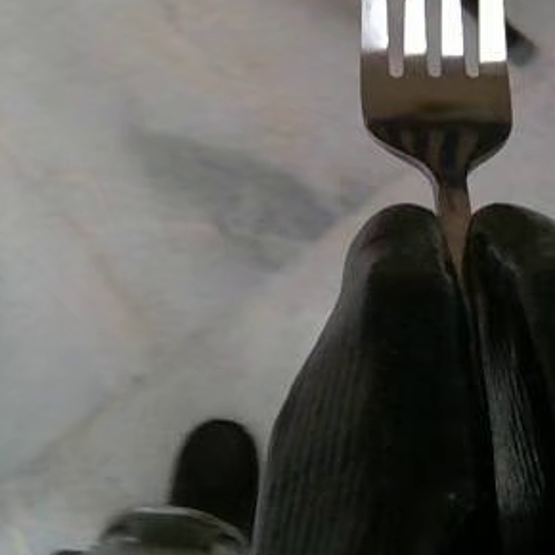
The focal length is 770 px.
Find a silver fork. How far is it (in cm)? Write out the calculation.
Position in the image: (441, 117)
Endpoints: (360, 76), (505, 66)
Apparent size = √((505 - 360)² + (76 - 66)²) = 145 px
Actual size ≈ 2.2 cm
Distance = focal length · actual size / apparent size = 770 · 2.2 / 145 = 11.7 cm
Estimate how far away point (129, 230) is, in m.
0.670
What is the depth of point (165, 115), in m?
0.696
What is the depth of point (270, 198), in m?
0.688
